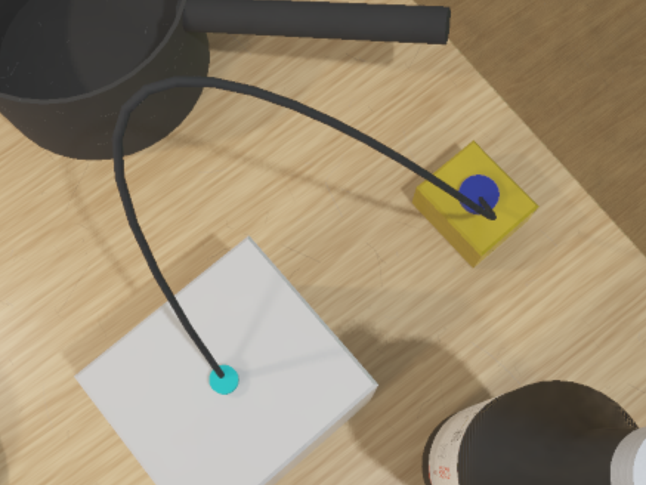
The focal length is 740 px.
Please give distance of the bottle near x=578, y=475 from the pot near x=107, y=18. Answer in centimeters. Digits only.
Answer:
49.1
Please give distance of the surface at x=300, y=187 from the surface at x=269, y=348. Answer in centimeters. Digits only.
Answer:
17.9
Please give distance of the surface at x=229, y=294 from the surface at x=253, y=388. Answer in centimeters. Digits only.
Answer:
5.2
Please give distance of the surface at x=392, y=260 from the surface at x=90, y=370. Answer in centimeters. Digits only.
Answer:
22.5
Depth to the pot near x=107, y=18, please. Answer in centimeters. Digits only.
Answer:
57.8
